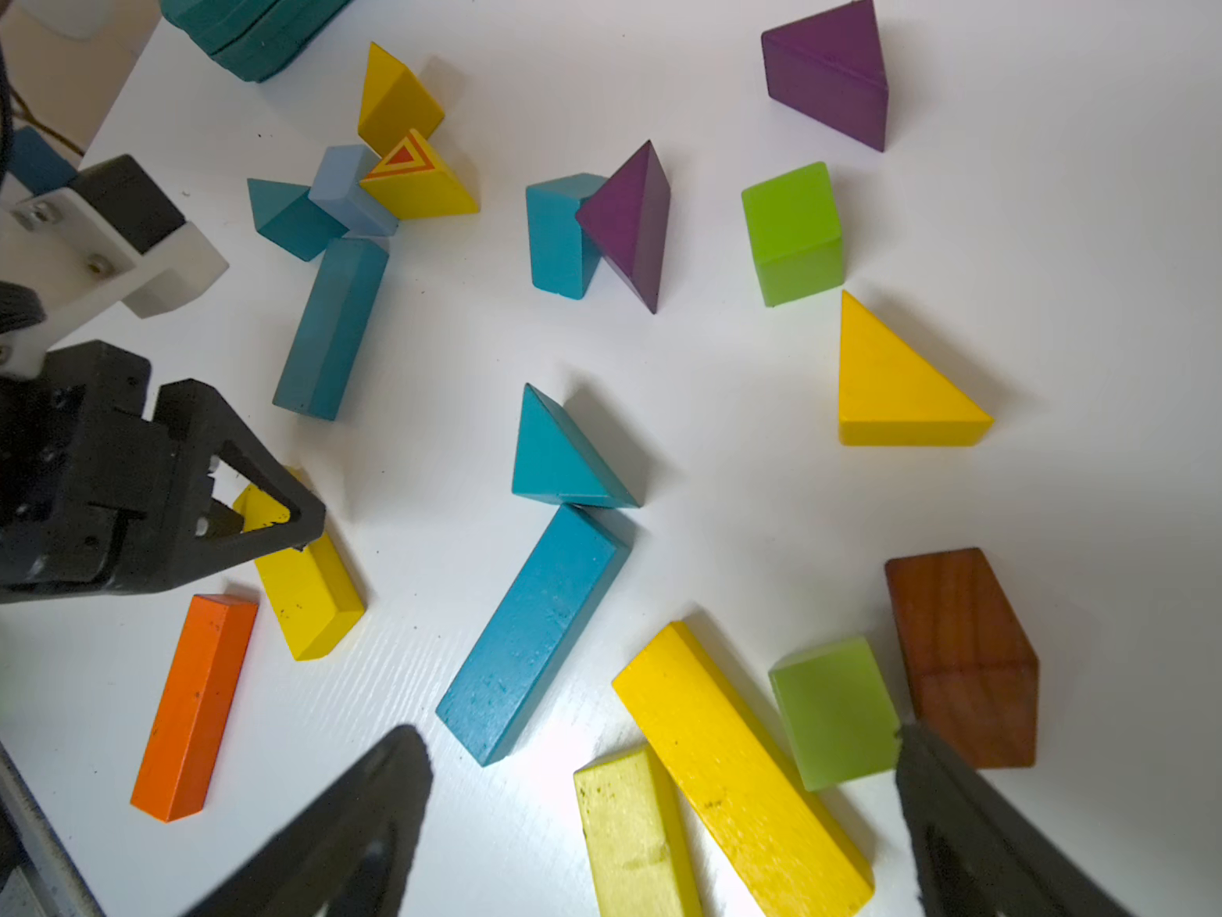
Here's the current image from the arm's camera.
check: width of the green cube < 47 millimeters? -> yes
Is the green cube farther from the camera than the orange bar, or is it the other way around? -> the orange bar
